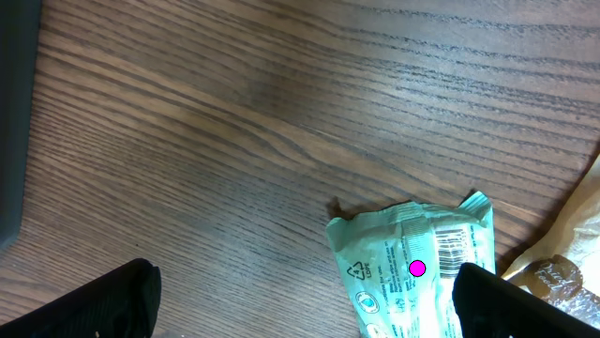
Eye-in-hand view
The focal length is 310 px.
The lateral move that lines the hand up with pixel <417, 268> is 6 cm right.
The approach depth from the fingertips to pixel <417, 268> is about 4 cm.
